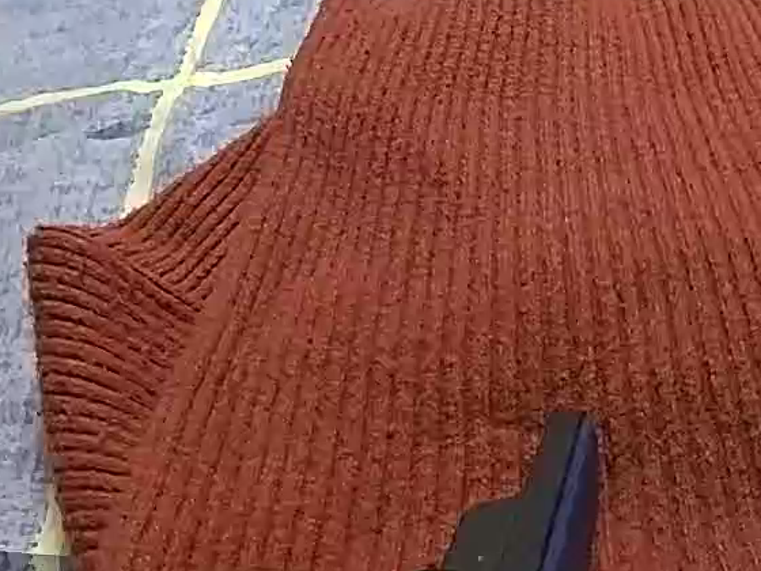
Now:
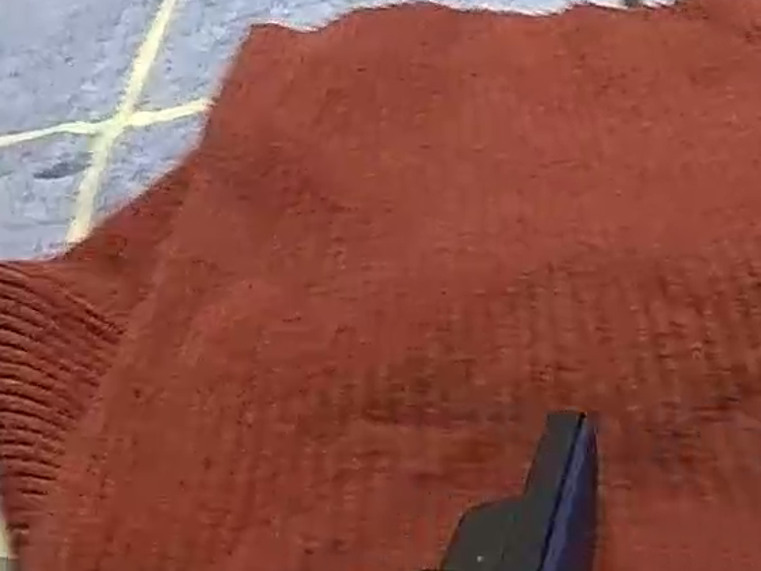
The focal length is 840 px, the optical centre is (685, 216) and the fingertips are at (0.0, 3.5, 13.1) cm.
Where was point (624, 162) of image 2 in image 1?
[740, 146]
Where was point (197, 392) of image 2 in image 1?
[286, 379]
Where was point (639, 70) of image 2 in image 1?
[748, 51]
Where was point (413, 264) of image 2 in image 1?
[517, 245]
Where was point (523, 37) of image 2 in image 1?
[623, 11]
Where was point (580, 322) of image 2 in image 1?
[715, 315]
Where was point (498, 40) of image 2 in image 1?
[595, 12]
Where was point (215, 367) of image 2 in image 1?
[304, 351]
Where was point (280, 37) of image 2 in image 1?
out of view
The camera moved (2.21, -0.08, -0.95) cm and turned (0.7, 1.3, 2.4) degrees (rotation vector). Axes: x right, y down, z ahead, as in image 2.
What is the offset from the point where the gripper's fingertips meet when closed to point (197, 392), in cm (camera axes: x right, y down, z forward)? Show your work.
In image 1: (286, 379)
Lens distortion: too large to triangulate
Estimated depth ≈ 13.4 cm
Right of the camera ≈ -9.0 cm
Down from the camera ≈ 3.2 cm
Offset = (right, down, depth) - fingertips = (-9.0, 3.2, 13.4) - (0.0, 3.5, 13.1) = (-9.0, -0.3, 0.3) cm
If I closed now, would that point be between the fingertips? no
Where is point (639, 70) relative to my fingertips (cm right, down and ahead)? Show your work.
In image 1: (748, 51)
Lens distortion: small
With the camera's turn undone = (748, 51) rotated by (-0.7, -1.3, -2.4) degrees = (722, 60)
Disparity in x = 722 - 639 = 83 px
Pixels from centre = 722 - 685 = 37 px
Depth = (focal length × move right - pixels from centre × move ahead) / disparity = (840 × 2.21 - 37 × (-0.95)) / 83 = (1856.4 - (-35.15)) / 83 = 1891.55 / 83 = 22.8 cm
Right of the camera = (x - centre x) × depth / focal length = (639 - 685) × 22.8 / 840 = -1.2 cm
Down from the camera = (y - centre y) × depth / focal length = (70 - 216) × 22.8 / 840 = -4.0 cm
Offset = (right, down, depth) - fingertips = (-1.2, -4.0, 22.8) - (0.0, 3.5, 13.1) = (-1.2, -7.5, 9.7) cm
If I closed now, would that point be between the fingertips? no
